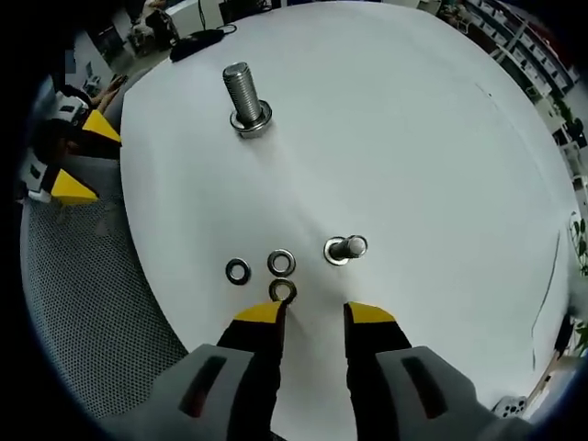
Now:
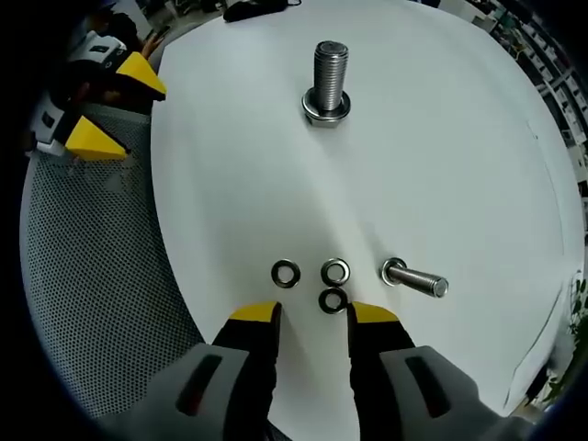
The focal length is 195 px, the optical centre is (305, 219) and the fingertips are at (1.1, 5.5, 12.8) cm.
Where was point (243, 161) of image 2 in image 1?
[191, 181]
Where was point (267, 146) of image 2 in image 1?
[209, 164]
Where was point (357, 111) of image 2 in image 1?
[286, 115]
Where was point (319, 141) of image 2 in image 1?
[252, 151]
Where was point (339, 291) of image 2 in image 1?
[287, 281]
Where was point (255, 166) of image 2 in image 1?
[202, 184]
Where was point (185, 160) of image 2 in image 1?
[149, 191]
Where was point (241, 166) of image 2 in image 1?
[191, 186]
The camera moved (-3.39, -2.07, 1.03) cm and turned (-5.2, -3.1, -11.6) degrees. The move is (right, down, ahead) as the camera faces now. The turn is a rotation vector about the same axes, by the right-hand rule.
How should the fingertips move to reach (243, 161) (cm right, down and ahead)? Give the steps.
Match in image 1: (191, 181)
Lens distortion: too large to triangulate
Depth ≈ 13.8 cm
Right of the camera ≈ -4.8 cm
Down from the camera ≈ -4.5 cm
From the fingertips = (right, down, depth) - fingertips = (-4.8, -4.5, 13.8) - (1.1, 5.5, 12.8) = (-5.9, -10.0, 1.0) cm
Between the fingers? no
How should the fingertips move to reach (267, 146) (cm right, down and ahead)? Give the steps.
Match in image 1: (209, 164)
Lens distortion: too large to triangulate
Depth ≈ 13.9 cm
Right of the camera ≈ -2.9 cm
Down from the camera ≈ -5.6 cm
From the fingertips = (right, down, depth) - fingertips = (-2.9, -5.6, 13.9) - (1.1, 5.5, 12.8) = (-4.0, -11.1, 1.1) cm
Between the fingers? no
